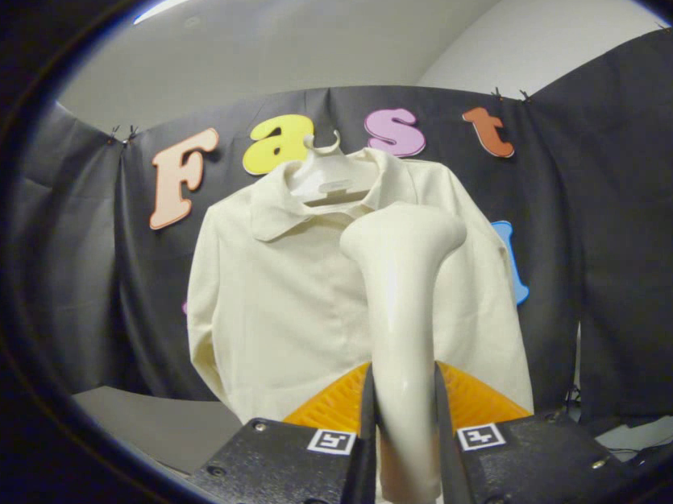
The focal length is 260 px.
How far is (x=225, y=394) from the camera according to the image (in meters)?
0.279

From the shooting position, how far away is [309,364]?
0.938 feet

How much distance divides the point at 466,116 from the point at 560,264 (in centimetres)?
75.7

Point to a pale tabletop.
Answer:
[151,422]

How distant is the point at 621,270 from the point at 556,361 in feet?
1.441

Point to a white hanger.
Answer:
(326, 176)

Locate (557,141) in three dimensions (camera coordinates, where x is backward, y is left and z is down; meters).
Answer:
(-0.745, -0.909, -0.575)

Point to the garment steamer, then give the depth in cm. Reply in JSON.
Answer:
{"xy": [400, 305], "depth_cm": 12.6}

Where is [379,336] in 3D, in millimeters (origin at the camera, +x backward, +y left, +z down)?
(-126, -20, 49)

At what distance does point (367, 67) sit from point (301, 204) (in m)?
2.553

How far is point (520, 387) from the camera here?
25.4 centimetres

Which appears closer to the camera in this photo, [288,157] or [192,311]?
[192,311]

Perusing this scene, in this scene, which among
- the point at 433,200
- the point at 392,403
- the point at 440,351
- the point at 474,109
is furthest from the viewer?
the point at 474,109

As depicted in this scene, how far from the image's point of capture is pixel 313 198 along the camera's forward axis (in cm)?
35.6

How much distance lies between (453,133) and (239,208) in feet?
2.773

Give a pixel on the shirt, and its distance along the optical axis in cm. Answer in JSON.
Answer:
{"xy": [272, 297], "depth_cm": 31.1}

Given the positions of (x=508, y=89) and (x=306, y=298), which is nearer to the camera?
(x=306, y=298)

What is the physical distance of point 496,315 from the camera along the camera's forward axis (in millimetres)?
298

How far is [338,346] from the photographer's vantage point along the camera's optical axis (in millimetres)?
294

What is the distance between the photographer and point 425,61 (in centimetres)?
190.0

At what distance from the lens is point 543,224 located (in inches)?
26.70
